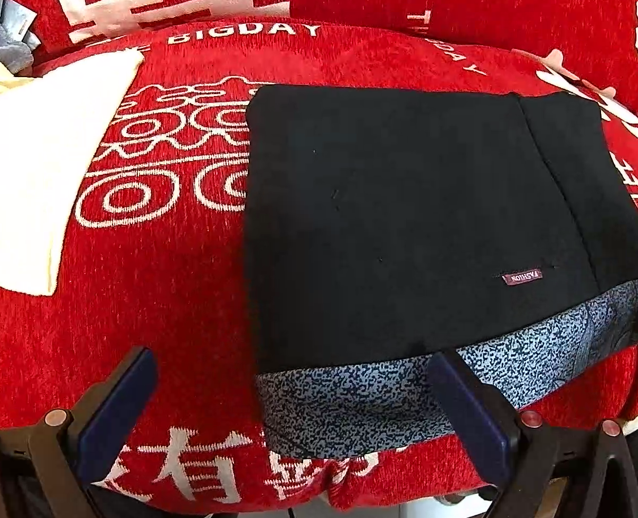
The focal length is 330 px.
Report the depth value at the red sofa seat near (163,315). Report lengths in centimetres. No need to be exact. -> 17
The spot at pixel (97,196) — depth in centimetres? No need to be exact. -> 19
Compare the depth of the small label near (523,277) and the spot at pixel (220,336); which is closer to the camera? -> small label near (523,277)
